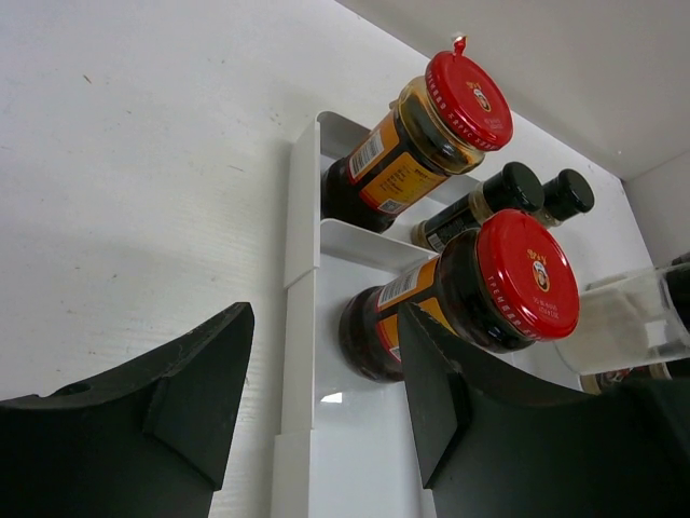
Input: Does the white divided tray at (346, 459) lie on the left-hand or right-hand side of the gripper?
Output: right
Input: Is the yellow label at (403, 182) rightward of where the gripper currently is?
Output: yes
Input: Under 4 centimeters from my fingertips to the red-capped bottle at (499, 286)?
Output: no
Input: Please report the distance between the fingertips and the black lid at (515, 188). Use cm. Leave out the unit.
Output: 20.5
